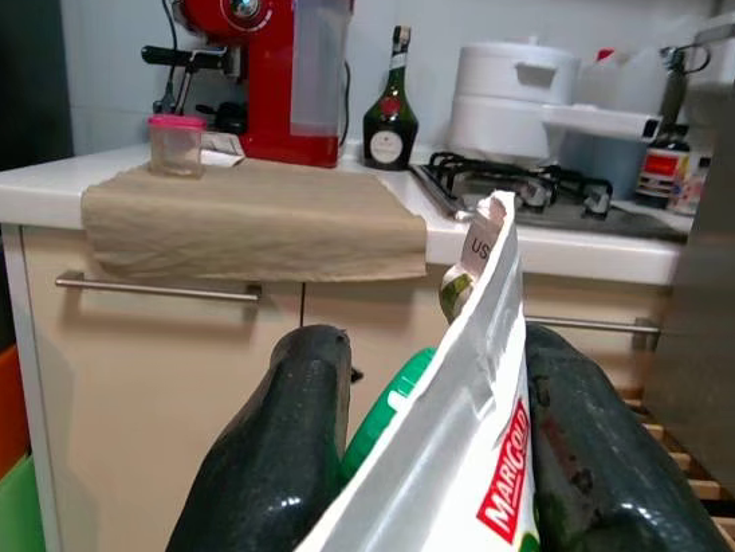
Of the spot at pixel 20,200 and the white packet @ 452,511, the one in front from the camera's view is the white packet @ 452,511.
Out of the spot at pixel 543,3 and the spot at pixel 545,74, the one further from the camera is the spot at pixel 543,3.
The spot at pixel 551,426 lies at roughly 0.07 metres from the camera.
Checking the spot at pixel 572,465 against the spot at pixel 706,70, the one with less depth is the spot at pixel 572,465.
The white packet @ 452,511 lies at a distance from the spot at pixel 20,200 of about 0.58 metres.
